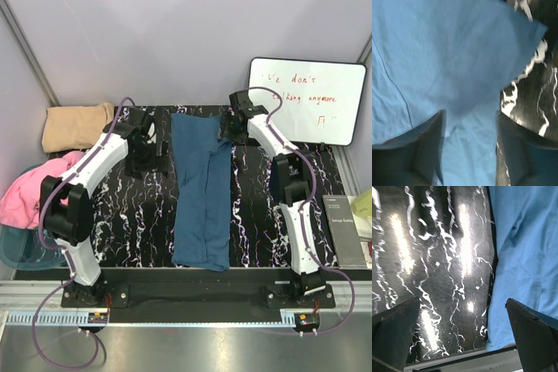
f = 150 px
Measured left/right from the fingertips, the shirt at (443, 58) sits 3.1 centimetres left.
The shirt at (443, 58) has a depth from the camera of 17.8 centimetres.
